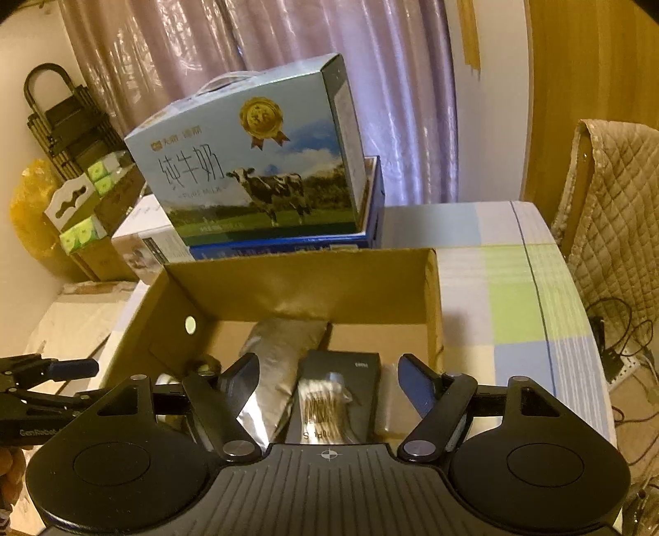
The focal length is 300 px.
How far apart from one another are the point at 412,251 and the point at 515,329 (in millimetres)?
185

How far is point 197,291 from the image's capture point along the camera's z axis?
0.398 m

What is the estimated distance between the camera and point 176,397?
0.082 m

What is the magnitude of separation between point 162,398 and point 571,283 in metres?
0.485

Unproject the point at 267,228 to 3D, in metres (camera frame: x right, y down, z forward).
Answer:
(-0.079, -0.075, 0.392)

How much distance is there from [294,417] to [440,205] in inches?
17.01

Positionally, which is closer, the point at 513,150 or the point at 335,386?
the point at 335,386

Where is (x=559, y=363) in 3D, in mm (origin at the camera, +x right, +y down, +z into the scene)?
(276, 93, 286)

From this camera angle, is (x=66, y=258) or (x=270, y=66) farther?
(x=66, y=258)

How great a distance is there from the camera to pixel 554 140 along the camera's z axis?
369 millimetres

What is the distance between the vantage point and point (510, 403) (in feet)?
0.227

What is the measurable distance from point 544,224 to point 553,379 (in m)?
0.286

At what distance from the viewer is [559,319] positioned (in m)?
0.320

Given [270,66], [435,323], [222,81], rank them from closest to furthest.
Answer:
[435,323] → [222,81] → [270,66]

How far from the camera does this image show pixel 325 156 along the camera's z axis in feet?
0.979

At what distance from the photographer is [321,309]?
384mm

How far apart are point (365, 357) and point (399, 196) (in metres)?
1.267

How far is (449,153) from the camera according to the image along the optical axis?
1211mm

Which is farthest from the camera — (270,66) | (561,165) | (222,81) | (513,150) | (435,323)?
(270,66)

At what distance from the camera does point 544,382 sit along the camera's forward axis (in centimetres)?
27.9

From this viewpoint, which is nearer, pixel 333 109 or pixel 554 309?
pixel 333 109

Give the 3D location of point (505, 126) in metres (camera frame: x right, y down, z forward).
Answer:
(0.366, -0.328, 0.499)

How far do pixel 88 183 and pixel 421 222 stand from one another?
60.93 inches
